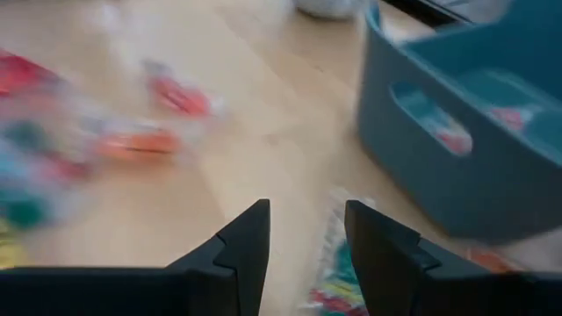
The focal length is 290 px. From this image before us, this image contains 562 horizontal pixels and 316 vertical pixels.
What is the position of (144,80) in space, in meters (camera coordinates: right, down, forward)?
(-0.110, -0.063, 0.224)

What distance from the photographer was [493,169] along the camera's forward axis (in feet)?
0.370

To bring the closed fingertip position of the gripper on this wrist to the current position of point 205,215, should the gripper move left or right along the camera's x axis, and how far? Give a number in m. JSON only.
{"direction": "left", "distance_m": 0.053}

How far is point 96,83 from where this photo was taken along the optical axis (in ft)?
0.713

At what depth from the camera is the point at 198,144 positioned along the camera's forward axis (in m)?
0.186

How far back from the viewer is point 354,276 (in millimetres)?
139

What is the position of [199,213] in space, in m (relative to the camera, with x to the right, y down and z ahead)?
(-0.045, 0.030, 0.155)

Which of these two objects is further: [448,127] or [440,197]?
[448,127]

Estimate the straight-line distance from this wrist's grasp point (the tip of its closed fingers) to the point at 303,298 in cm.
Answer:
5.2

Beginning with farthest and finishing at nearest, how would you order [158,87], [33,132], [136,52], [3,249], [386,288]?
[136,52], [158,87], [33,132], [3,249], [386,288]

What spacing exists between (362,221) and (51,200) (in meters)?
0.161

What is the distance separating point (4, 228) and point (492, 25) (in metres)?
0.352

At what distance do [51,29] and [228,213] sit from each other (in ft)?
0.858

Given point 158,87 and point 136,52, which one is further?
point 136,52

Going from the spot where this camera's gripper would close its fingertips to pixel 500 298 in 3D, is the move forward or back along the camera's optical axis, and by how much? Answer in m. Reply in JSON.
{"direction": "back", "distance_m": 0.069}

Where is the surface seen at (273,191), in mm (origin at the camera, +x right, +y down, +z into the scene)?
(-5, 19, 168)

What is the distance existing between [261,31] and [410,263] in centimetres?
28.0

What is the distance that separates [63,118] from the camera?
0.628 ft

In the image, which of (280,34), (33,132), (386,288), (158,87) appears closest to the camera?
(386,288)

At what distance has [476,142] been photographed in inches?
4.42

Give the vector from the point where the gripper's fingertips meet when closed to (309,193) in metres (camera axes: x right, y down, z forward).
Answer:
(0.005, 0.002, 0.059)

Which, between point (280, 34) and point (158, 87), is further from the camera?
point (280, 34)

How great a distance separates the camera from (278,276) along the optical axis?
137 millimetres

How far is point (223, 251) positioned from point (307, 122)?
0.506ft

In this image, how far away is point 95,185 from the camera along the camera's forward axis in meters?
0.161

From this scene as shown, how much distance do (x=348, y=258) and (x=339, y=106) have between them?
0.120 meters

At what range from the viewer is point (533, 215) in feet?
0.383
